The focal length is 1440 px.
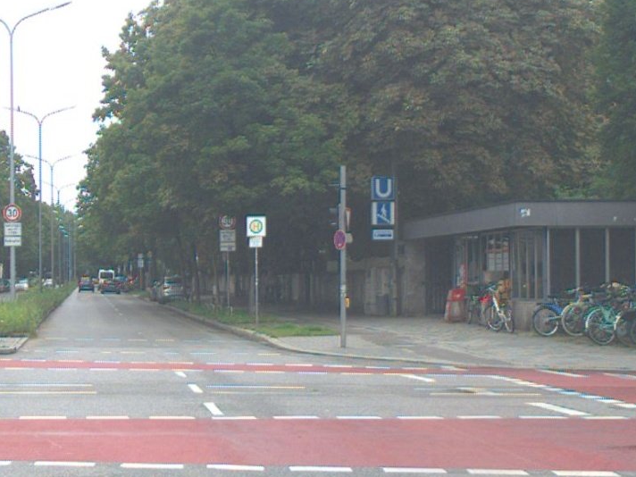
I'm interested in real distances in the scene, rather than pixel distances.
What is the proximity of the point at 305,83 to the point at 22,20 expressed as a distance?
995cm

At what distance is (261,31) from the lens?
4842cm

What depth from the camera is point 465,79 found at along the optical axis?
46280mm

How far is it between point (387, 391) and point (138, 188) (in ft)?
146

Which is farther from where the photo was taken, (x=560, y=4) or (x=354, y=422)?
(x=560, y=4)

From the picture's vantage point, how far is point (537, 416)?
16.3 m

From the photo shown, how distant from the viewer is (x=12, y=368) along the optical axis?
23.8 metres

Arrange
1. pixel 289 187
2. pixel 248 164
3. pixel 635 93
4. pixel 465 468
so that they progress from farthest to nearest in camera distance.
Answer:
pixel 248 164 → pixel 289 187 → pixel 635 93 → pixel 465 468

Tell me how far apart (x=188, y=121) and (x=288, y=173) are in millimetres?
3641

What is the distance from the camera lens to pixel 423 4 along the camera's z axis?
46711 millimetres

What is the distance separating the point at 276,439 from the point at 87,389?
6305mm

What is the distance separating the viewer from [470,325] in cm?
3939

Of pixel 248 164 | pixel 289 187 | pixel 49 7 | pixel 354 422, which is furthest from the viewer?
pixel 248 164

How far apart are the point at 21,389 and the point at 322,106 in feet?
102

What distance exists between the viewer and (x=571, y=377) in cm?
2323

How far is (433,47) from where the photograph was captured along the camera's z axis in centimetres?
4660

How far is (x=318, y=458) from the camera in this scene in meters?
12.3

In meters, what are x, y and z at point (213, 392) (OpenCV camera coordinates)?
(-1.38, 1.96, 19.15)

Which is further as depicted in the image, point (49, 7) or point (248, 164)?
point (248, 164)

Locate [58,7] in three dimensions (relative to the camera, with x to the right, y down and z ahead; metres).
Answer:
(-8.90, -7.61, 49.26)

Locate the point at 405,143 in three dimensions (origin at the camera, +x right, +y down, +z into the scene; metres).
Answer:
(2.76, -2.91, 47.20)

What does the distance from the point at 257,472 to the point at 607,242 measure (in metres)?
26.1

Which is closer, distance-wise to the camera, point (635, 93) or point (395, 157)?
point (635, 93)
